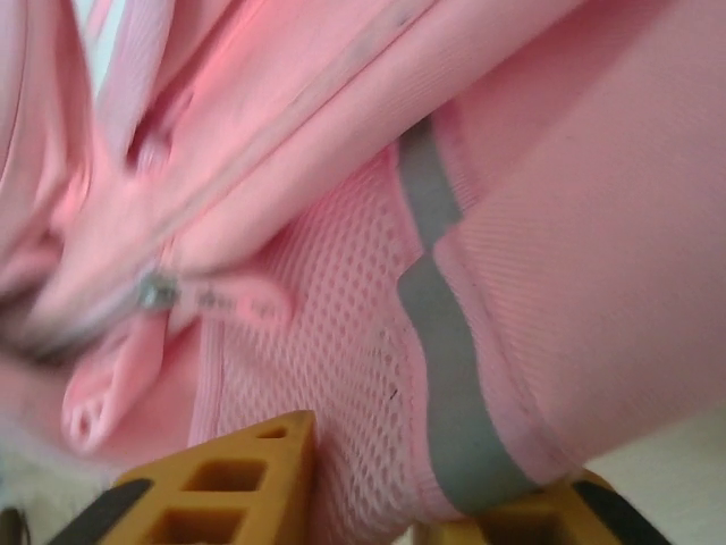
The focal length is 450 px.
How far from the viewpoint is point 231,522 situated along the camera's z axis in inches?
2.32

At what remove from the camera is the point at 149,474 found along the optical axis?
0.217 ft

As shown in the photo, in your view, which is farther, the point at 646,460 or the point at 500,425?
the point at 646,460

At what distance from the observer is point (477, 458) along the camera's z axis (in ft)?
0.191

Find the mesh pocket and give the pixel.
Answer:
[342,342]

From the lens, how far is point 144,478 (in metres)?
0.065

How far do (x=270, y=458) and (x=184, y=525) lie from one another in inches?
0.59

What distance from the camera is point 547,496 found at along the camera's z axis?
0.060m

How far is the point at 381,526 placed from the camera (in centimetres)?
6.7

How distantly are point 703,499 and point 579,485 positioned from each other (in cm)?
6.4

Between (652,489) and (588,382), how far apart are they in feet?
0.256

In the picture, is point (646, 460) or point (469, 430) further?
point (646, 460)

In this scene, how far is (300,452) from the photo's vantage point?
0.073m

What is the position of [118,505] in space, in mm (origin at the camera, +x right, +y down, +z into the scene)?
(-32, 31, 59)

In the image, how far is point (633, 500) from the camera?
11.0 cm

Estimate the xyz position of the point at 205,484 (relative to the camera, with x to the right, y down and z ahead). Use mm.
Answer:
(-25, 34, 71)

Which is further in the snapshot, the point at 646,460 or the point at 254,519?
the point at 646,460
